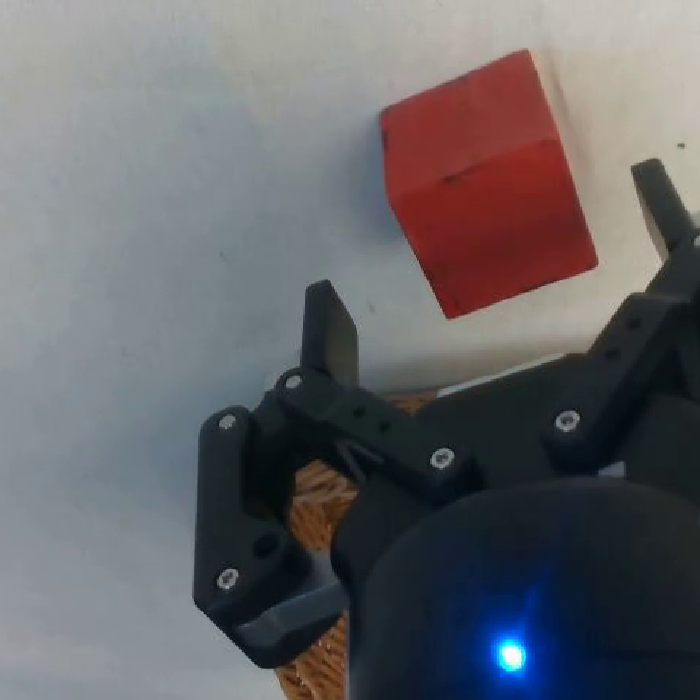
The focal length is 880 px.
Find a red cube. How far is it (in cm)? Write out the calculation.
Position in the image: (483, 197)
Edges: (444, 84), (518, 291)
Apparent size = √((518 - 444)² + (291 - 84)²) = 220 px
Physical size ≈ 6.6 cm
Depth = focal length · physical size / apparent size = 880 · 6.6 / 220 = 26.4 cm
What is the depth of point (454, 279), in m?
0.260
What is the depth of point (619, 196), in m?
0.302
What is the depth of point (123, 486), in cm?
39.6
